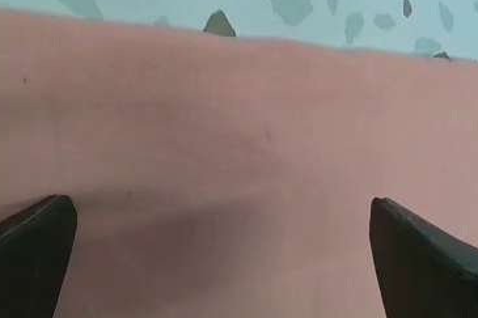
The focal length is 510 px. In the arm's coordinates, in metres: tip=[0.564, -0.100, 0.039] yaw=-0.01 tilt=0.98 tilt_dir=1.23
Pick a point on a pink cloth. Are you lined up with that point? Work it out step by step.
Pink cloth: at (223, 165)
Where the gripper would land, going straight down: (189, 201)
Error right in the picture ≈ 0.013 m
Error up in the picture ≈ 0.012 m
Picture right, in the arm's axes = (cos(yaw), sin(yaw)) = (cos(-0.01), sin(-0.01)) = (1.000, -0.010)
Picture up, in the arm's axes = (-sin(yaw), cos(yaw)) = (0.010, 1.000)
Move = error right × picture right + error up × picture up = 0.013 × (1.000, -0.010) + 0.012 × (0.010, 1.000) = (0.013, 0.012) m
New position = tip + move = (0.564, -0.100) + (0.013, 0.012) = (0.577, -0.088) m
Distance to move = √(0.013² + 0.012²) = 0.018 m
Lined up (within 0.02 m)? 0.018 < 0.02, so yes
